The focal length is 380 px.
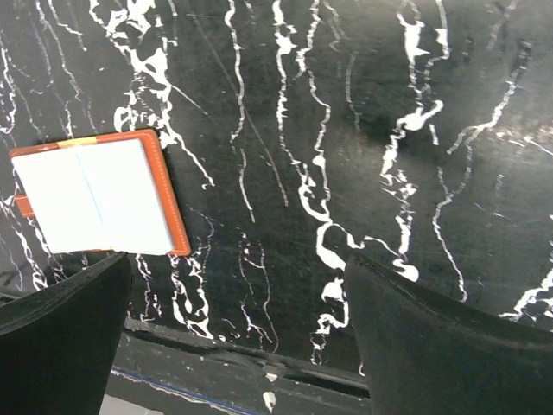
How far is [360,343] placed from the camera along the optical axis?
0.433ft

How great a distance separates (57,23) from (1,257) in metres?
0.311

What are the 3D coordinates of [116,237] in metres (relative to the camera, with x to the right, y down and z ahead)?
(-0.137, 0.025, 0.308)

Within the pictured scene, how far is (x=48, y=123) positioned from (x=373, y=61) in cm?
25.8

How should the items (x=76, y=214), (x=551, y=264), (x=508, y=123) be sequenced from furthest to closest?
(x=76, y=214)
(x=551, y=264)
(x=508, y=123)

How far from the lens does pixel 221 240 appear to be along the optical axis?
28.8 cm

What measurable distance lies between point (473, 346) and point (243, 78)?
19.4cm

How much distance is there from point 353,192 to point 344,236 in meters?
0.032

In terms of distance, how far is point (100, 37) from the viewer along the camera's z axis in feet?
0.801

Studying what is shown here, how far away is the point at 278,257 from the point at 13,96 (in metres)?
0.260

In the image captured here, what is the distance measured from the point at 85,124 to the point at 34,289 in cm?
26.0

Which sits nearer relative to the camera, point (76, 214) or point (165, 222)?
point (165, 222)

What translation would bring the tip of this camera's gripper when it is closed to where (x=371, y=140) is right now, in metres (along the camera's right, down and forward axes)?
(0.068, -0.058, 0.068)

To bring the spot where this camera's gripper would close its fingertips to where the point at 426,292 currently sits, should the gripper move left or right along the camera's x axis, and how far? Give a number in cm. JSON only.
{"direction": "right", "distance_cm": 5.6}

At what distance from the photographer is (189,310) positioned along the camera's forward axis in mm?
339

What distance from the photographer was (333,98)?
0.213 meters

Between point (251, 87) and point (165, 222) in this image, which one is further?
point (165, 222)

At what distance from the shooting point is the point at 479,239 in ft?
0.726

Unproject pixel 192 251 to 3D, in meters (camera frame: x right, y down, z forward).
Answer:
(-0.070, 0.036, 0.303)

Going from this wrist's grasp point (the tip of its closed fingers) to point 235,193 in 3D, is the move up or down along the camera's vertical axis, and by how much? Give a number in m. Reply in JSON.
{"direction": "up", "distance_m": 0.031}

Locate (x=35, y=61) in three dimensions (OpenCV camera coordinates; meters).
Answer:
(-0.185, -0.112, 0.271)

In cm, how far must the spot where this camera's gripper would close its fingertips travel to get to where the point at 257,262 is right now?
13.8

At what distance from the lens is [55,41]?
25.7 cm

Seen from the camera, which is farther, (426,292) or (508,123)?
(508,123)

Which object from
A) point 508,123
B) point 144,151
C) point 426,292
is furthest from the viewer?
point 144,151

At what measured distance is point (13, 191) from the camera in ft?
1.160

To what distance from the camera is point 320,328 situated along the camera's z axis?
292 millimetres
